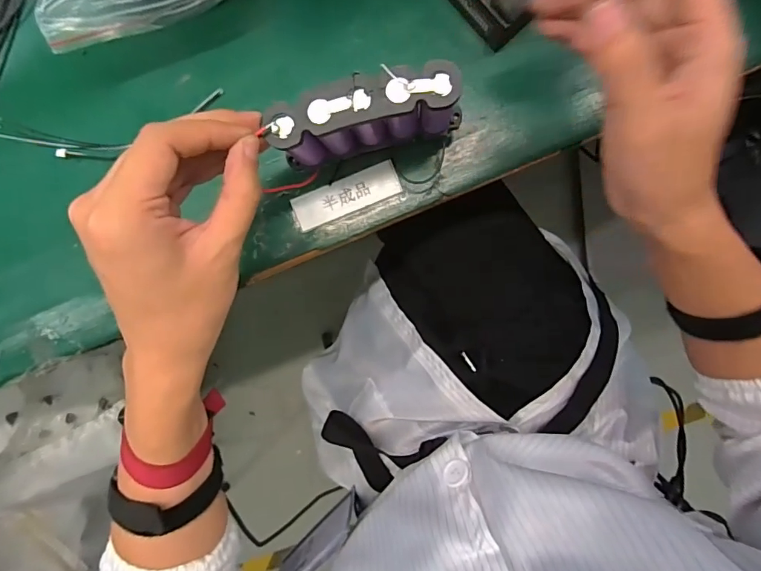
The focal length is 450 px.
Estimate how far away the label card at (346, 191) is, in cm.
33.4
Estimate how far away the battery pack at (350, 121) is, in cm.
27.3
